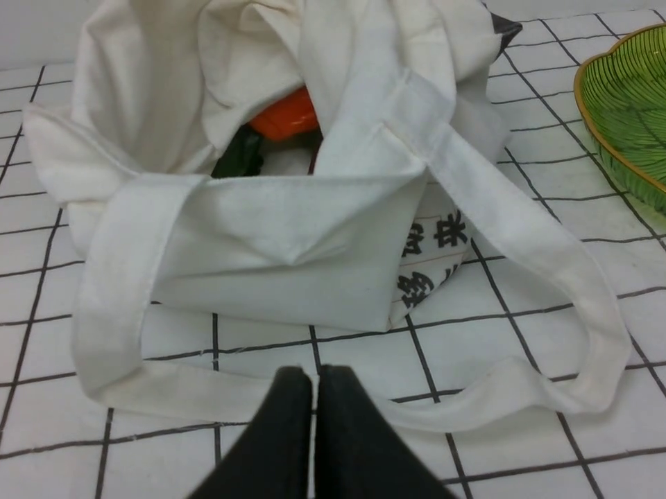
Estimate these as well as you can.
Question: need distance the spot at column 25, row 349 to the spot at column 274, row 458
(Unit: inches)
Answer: About 10.1in

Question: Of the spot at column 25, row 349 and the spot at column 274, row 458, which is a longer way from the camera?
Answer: The spot at column 25, row 349

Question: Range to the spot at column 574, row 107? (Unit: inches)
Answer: About 17.8in

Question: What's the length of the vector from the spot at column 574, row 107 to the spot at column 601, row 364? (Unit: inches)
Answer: About 9.4in

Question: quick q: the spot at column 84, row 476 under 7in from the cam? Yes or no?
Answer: No

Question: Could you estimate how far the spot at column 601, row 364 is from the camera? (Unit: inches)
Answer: About 10.8in

